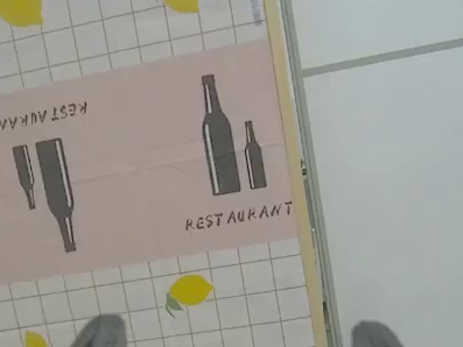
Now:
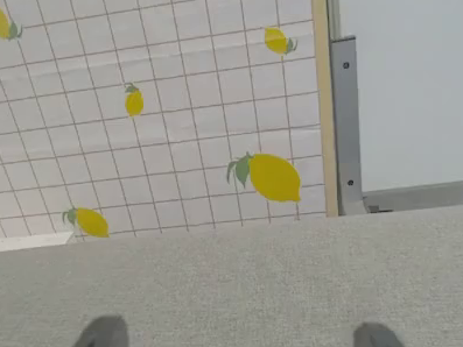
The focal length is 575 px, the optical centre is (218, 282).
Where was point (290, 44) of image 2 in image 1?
out of view
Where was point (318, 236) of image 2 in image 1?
out of view
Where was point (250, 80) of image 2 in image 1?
out of view
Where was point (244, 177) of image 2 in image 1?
out of view
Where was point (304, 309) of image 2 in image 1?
out of view
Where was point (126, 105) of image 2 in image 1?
out of view
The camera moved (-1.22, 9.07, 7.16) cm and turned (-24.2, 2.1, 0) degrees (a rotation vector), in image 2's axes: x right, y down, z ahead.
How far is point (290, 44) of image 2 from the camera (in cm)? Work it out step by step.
Same point in image 1: out of view, so can't triangulate
Estimated depth ≈ 82.5 cm
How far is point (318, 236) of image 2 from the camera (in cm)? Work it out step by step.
Same point in image 1: out of view, so can't triangulate
Estimated depth ≈ 42.2 cm
